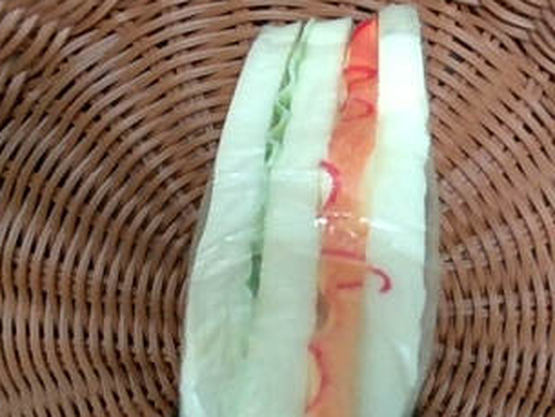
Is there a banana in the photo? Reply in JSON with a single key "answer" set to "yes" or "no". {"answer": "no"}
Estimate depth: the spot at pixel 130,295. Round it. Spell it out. Twenty-four centimetres.
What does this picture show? A sandwich in clear wrapping, with green and orange-red layers between pale slices, rests on a brown woven surface that looks like a basket.
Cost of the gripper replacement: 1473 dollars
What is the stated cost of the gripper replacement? 1473 dollars
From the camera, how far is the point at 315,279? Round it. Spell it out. Fourteen centimetres.
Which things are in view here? A wrapped sandwich and a brown woven basket.
